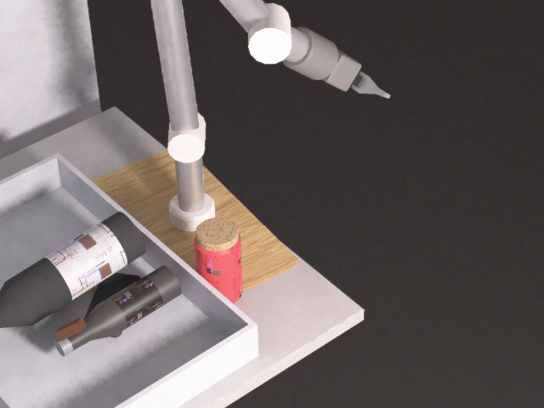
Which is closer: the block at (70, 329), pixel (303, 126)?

The block at (70, 329)

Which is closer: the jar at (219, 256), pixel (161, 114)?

The jar at (219, 256)

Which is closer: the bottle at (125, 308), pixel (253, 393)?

The bottle at (125, 308)

